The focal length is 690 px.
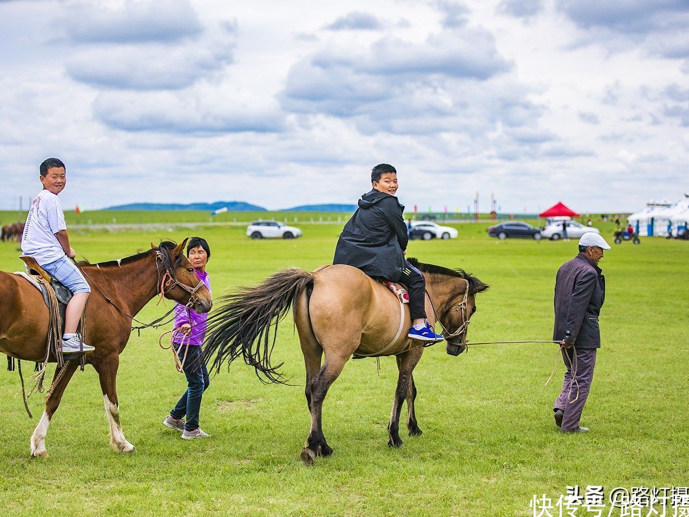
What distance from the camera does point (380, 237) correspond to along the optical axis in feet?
24.1

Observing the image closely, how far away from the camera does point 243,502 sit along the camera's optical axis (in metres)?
5.66

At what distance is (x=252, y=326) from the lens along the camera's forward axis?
6.79 meters

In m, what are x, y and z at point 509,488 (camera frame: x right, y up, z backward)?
(1.42, -1.98, -5.98)

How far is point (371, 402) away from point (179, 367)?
287 cm

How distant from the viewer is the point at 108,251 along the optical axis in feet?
131

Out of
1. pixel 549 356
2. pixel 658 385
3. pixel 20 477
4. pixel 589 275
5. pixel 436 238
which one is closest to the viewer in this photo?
pixel 20 477

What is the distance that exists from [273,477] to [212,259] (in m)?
28.6

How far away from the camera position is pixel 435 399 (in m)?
9.44

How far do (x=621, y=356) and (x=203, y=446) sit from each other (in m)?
7.91

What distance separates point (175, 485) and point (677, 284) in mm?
21237

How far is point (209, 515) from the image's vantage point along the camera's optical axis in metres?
5.38

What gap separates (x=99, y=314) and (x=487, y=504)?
4204mm

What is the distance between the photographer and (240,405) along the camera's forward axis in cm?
922

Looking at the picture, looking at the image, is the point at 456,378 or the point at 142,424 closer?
the point at 142,424

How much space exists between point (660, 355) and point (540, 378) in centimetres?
292

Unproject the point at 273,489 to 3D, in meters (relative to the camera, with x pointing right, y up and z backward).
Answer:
(-0.61, -1.98, -5.92)

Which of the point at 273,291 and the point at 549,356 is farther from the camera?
the point at 549,356

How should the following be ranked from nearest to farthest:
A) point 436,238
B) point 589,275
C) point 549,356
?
point 589,275 < point 549,356 < point 436,238

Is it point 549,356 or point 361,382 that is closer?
point 361,382

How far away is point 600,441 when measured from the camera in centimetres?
743

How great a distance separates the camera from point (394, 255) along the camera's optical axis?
732 centimetres

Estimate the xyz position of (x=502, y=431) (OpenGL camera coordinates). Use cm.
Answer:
(180, -197, -786)
